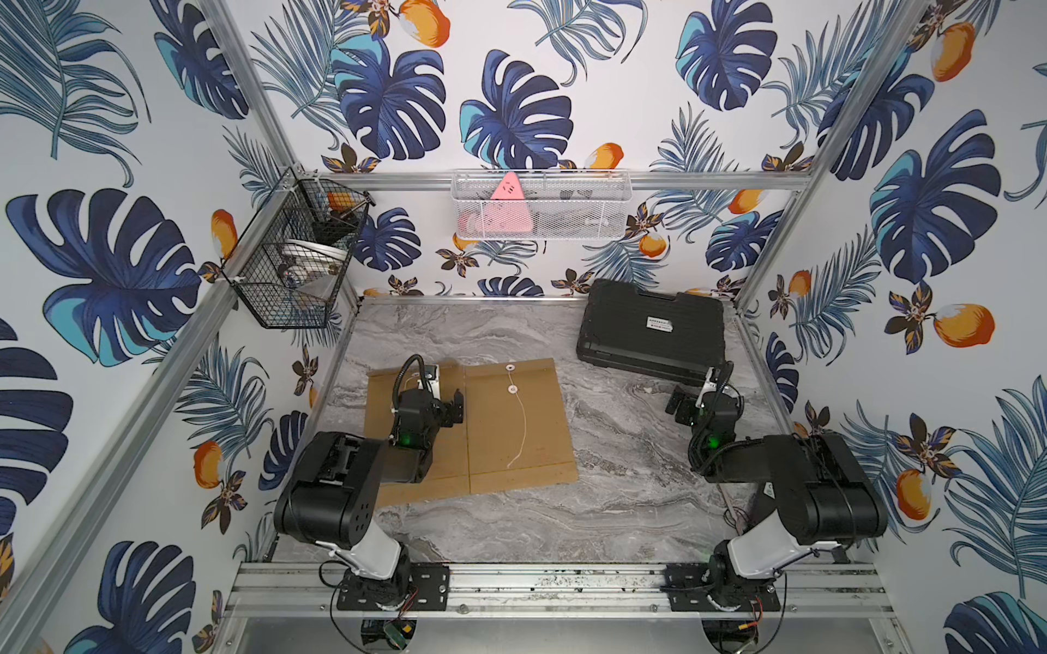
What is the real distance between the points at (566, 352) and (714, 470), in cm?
50.6
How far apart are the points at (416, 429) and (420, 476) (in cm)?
8.4
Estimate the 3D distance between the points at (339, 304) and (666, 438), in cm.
97.9
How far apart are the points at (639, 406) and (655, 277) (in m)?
0.43
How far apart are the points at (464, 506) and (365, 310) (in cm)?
68.3
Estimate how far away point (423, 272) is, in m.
1.22
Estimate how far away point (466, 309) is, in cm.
121.8
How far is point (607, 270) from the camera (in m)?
1.20
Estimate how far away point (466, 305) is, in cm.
123.0
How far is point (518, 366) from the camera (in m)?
1.08
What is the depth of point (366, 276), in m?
1.23
